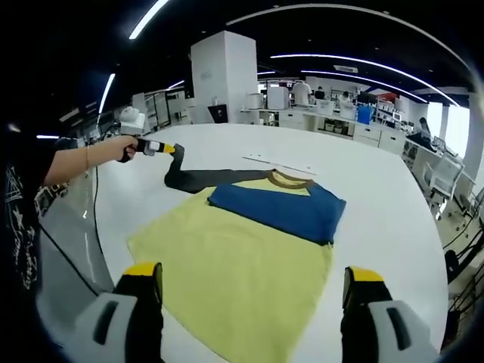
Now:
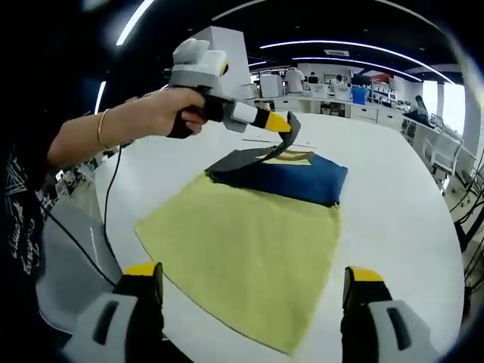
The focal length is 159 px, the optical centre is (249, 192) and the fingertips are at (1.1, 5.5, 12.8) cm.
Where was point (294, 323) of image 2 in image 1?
[275, 355]
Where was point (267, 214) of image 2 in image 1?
[258, 246]
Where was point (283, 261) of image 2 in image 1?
[270, 297]
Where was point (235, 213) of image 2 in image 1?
[227, 241]
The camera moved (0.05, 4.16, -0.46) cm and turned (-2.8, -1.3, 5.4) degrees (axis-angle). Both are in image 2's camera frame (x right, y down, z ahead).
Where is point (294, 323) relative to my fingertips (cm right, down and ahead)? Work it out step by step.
In image 1: (275, 355)
Lens distortion: too large to triangulate
Depth by eye ~ 12.5 cm
Right of the camera ~ 4.8 cm
Down from the camera ~ 14.3 cm
Offset = (right, down, depth) - fingertips = (4.8, 14.3, 12.5) - (1.1, 5.5, 12.8) = (3.7, 8.8, -0.3) cm
Would closing now pinch that exact spot? no
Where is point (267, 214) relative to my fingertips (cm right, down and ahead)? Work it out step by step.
In image 1: (258, 246)
Lens distortion: too large to triangulate
Depth by eye ~ 26.8 cm
Right of the camera = (x - centre x) * depth / focal length = (267 - 249) * 26.8 / 159 = 3.0 cm
Down from the camera = (y - centre y) * depth / focal length = (214 - 192) * 26.8 / 159 = 3.7 cm
Offset = (right, down, depth) - fingertips = (3.0, 3.7, 26.8) - (1.1, 5.5, 12.8) = (1.9, -1.8, 14.0) cm
Would closing now pinch that exact spot? no
